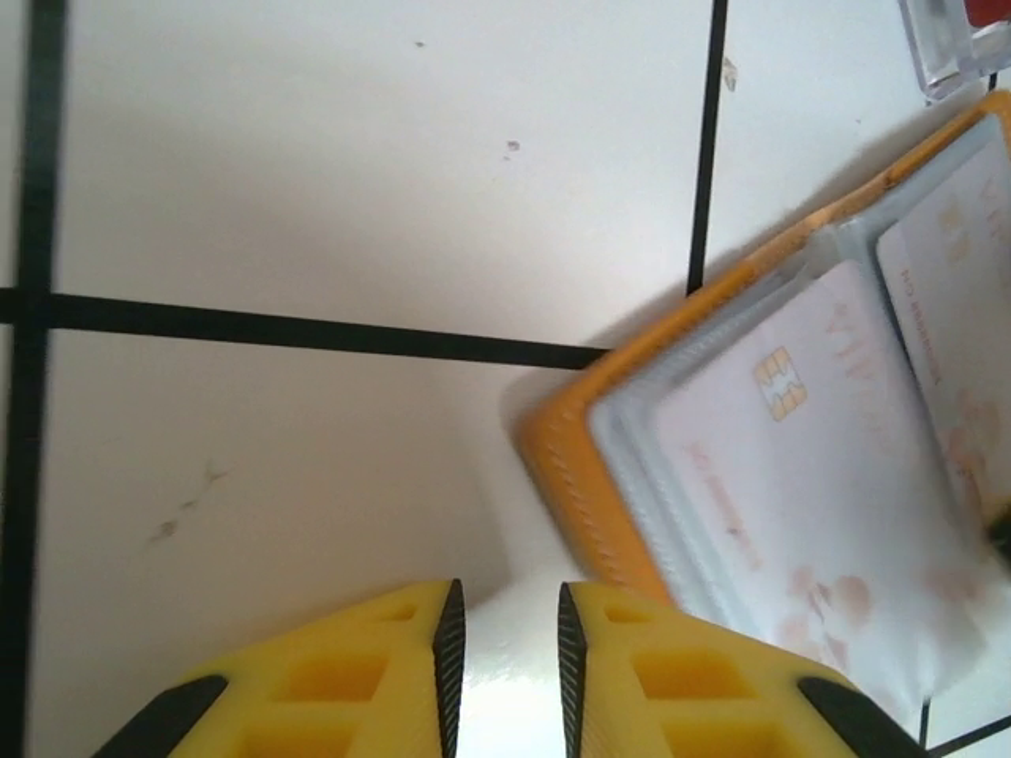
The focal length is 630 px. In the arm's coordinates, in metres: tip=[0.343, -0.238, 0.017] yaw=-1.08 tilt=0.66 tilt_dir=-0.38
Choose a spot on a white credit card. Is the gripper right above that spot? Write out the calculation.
White credit card: pixel (798, 442)
Spot straight below the gripper: (488, 594)
Error right in the image: about 0.061 m
Error up in the image: about 0.022 m
Image right, in the arm's axes = (cos(yaw), sin(yaw)) = (cos(-1.08), sin(-1.08)) = (0.471, -0.882)
Image up, in the arm's axes = (-sin(yaw), cos(yaw)) = (0.882, 0.471)
Move = error right * image right + error up * image up = 0.061 * (0.471, -0.882) + 0.022 * (0.882, 0.471) = (0.048, -0.043) m
Goal = tip + move = (0.343, -0.238) + (0.048, -0.043) = (0.391, -0.281) m
Distance to move = sqrt(0.048^2 + (-0.043)^2) = 0.064 m
Lined up (within 0.02 m)? 0.064 >= 0.02, so no
